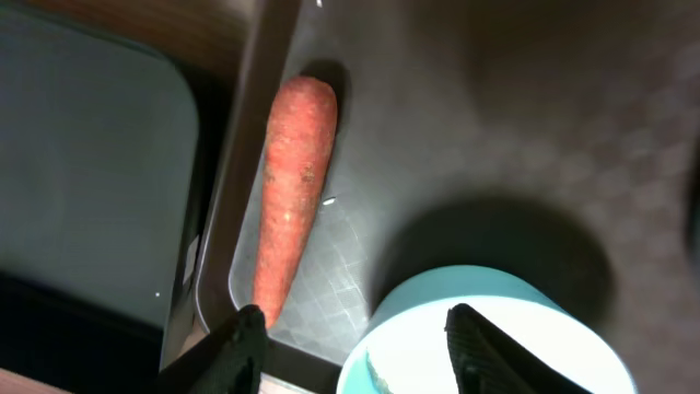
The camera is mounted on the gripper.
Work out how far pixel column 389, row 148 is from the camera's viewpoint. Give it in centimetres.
That's 16.2 cm.
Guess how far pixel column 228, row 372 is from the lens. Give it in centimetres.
7.7 cm.
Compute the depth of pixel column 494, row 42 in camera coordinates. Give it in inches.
The camera is 5.6 in from pixel column 494, row 42.
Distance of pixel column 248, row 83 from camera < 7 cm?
nope
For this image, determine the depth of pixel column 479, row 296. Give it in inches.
Roughly 5.4 in.
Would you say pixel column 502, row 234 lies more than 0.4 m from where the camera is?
nope
